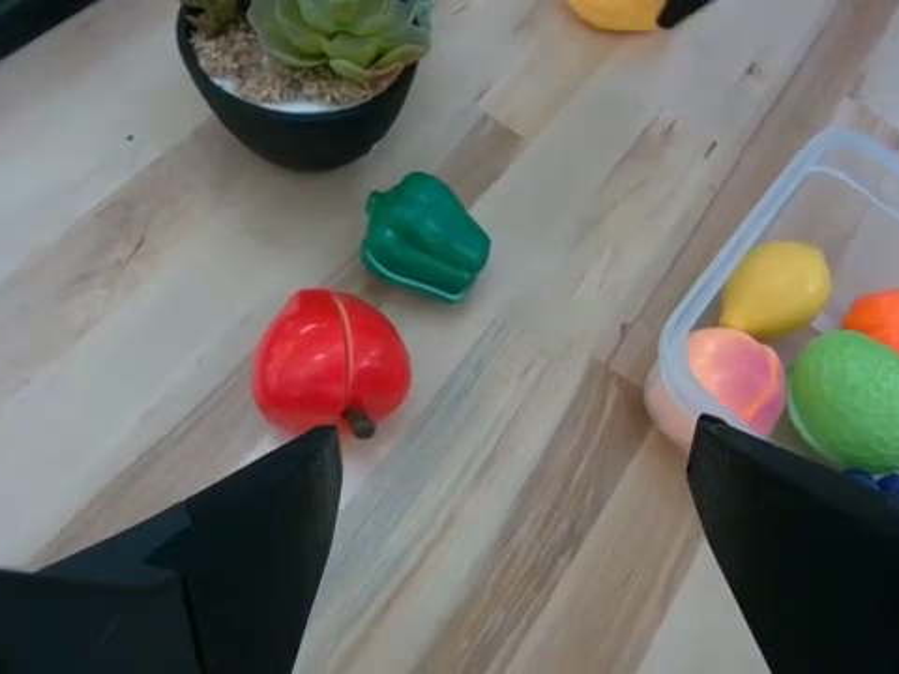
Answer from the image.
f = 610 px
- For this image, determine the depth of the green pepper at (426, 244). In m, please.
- Approx. 0.253m.
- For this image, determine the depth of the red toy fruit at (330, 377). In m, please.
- Approx. 0.213m.
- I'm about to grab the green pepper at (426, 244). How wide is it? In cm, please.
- Approx. 5.4cm.
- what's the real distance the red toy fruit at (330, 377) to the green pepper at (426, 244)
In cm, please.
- Approx. 7.4cm.
